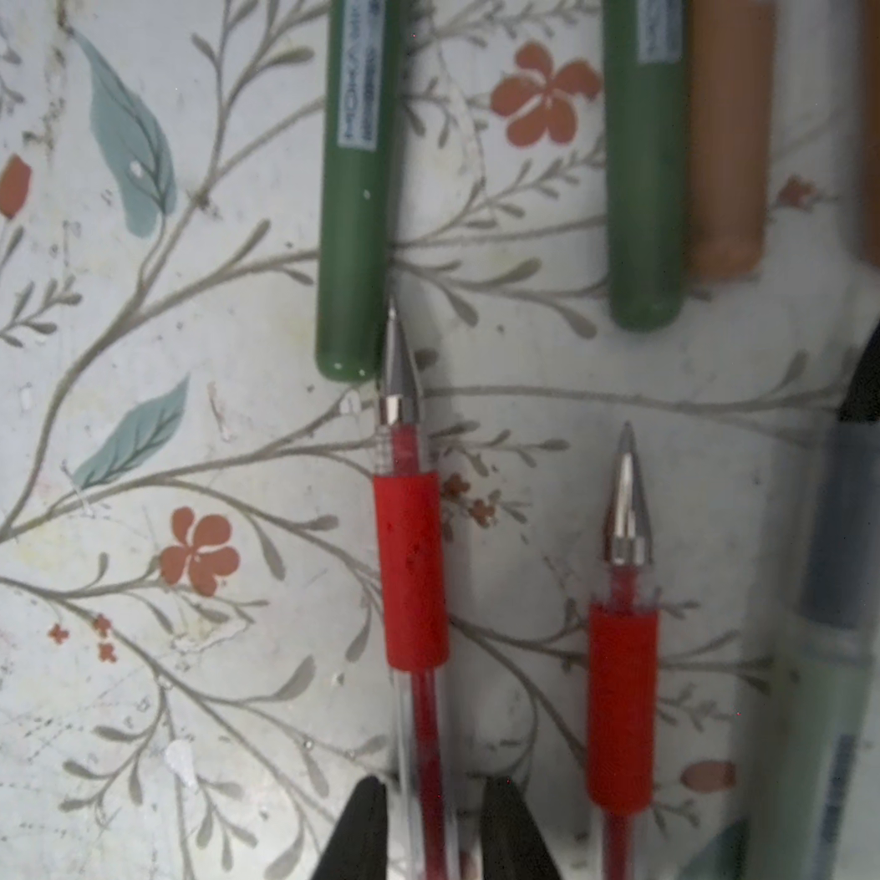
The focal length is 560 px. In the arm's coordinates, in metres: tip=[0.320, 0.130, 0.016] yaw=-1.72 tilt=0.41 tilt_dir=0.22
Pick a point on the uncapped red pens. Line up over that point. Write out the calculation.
Uncapped red pens: pixel (410, 566)
Where the gripper would land: (447, 808)
Offset right in the picture ≈ -0.005 m
Offset up in the picture ≈ 0.041 m
Picture right, in the arm's axes = (cos(yaw), sin(yaw)) = (cos(-1.72), sin(-1.72)) = (-0.149, -0.989)
Picture up, in the arm's axes = (-sin(yaw), cos(yaw)) = (0.989, -0.149)
Move = offset right × picture right + offset up × picture up = -0.005 × (-0.149, -0.989) + 0.041 × (0.989, -0.149) = (0.041, -0.001) m
Goal = tip + move = (0.320, 0.130) + (0.041, -0.001) = (0.361, 0.129) m
Length of the move = √(0.041² + (-0.001)²) = 0.041 m
Lined up before moving (within 0.02 m)? 0.041 ≥ 0.02, so no
